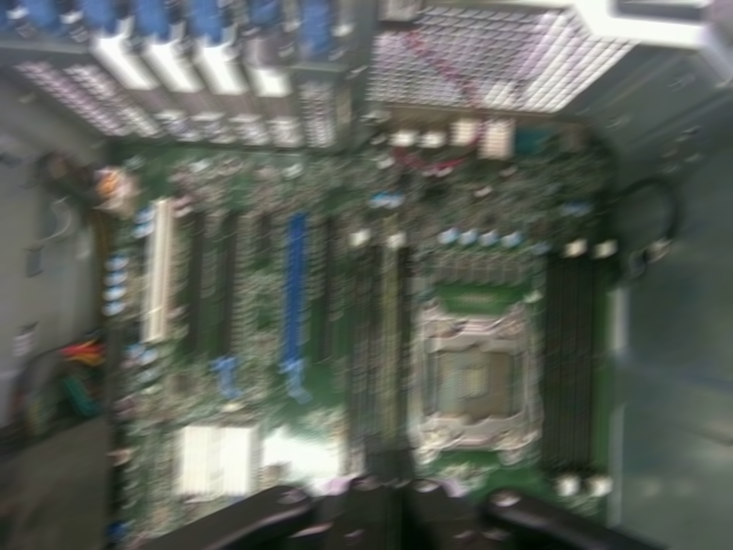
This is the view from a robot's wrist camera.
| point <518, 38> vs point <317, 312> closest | point <518, 38> |
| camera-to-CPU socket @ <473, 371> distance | 286 millimetres |
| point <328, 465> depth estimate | 280 millimetres |
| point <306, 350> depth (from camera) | 283 millimetres |
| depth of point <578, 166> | 300 millimetres |
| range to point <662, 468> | 246 millimetres |
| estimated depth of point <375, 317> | 285 millimetres |
